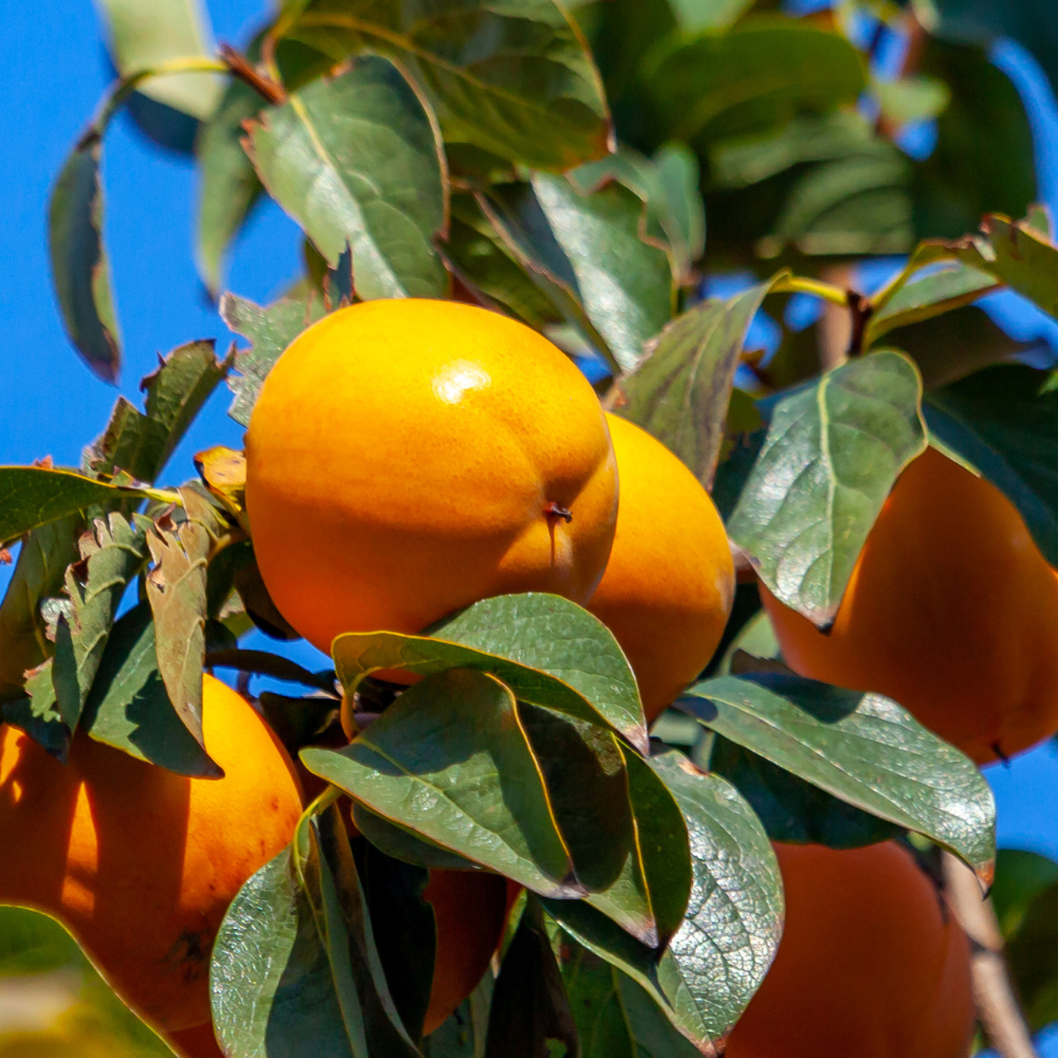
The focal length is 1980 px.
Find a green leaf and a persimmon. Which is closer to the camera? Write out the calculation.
Green leaf: at (857, 755), depth ≈ 42.0 cm
Persimmon: at (424, 470), depth ≈ 37.7 cm
Compare the depths: 37.7 < 42.0
Answer: persimmon
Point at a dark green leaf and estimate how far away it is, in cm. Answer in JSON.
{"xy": [517, 656], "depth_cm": 36.2}
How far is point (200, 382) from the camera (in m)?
0.436
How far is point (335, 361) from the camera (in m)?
0.391
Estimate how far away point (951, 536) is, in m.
0.489
